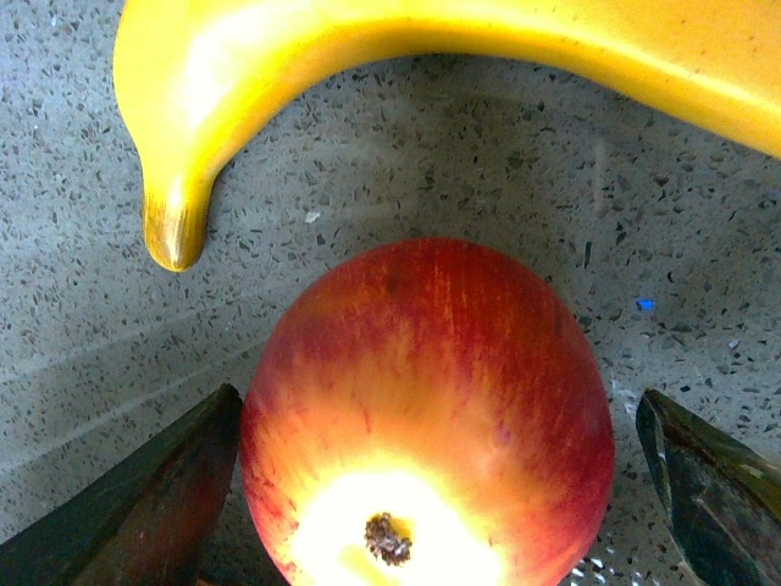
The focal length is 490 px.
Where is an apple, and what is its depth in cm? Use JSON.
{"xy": [427, 430], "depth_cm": 6.6}
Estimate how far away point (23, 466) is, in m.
0.190
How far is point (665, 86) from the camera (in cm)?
7.9
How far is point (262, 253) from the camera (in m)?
0.141
